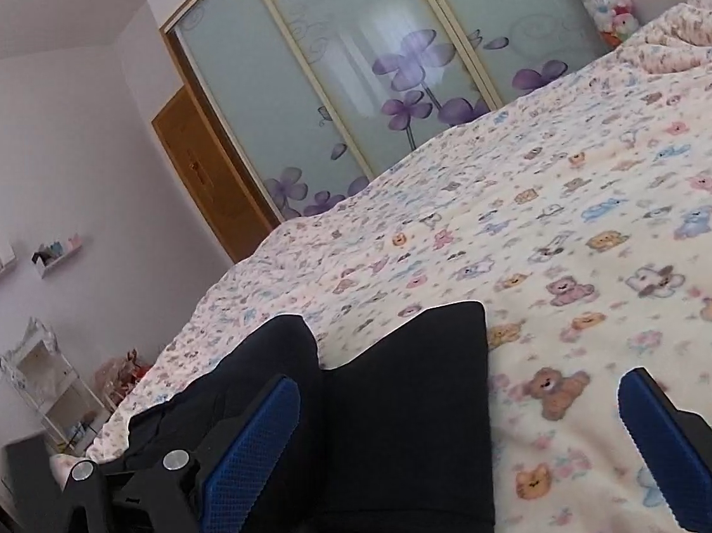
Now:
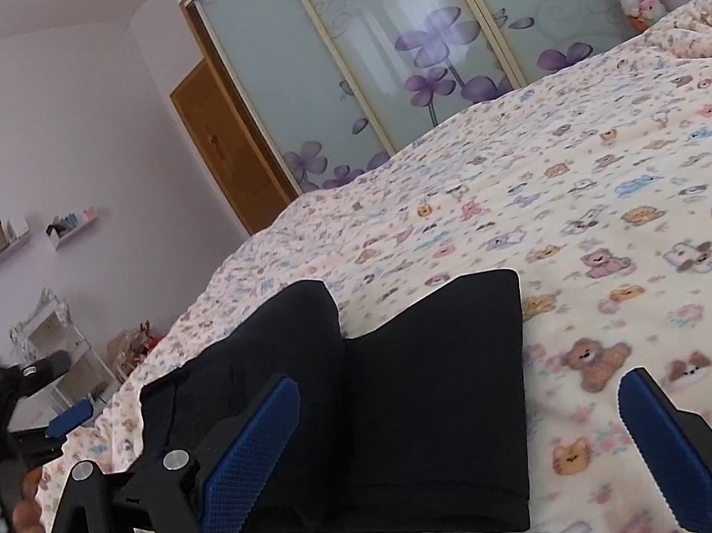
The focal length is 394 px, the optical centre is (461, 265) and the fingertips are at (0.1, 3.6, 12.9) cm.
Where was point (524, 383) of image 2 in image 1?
[489, 411]
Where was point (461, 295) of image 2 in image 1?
[432, 325]
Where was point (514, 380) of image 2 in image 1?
[480, 409]
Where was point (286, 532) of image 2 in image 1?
out of view
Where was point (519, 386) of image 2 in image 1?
[485, 414]
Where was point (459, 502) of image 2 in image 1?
[427, 526]
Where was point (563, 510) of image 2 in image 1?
[526, 532]
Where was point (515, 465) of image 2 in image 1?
[481, 490]
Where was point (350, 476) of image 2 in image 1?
[326, 504]
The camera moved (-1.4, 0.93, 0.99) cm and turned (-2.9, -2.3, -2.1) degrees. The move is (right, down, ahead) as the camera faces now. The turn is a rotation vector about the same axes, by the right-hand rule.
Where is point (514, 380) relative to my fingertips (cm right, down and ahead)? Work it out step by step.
Match in image 1: (480, 409)
Lens distortion: too large to triangulate
Depth ≈ 21.2 cm
Right of the camera ≈ 3.0 cm
Down from the camera ≈ 6.4 cm
Offset = (right, down, depth) − fingertips = (3.0, 6.4, 21.2) − (0.1, 3.6, 12.9) = (2.9, 2.8, 8.3) cm
Between the fingers? no
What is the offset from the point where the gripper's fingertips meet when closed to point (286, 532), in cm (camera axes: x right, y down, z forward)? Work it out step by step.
Match in image 1: out of view, so can't triangulate
Depth ≈ 17.7 cm
Right of the camera ≈ -10.4 cm
Down from the camera ≈ 15.9 cm
Offset = (right, down, depth) − fingertips = (-10.4, 15.9, 17.7) − (0.1, 3.6, 12.9) = (-10.5, 12.3, 4.8) cm
Between the fingers? no
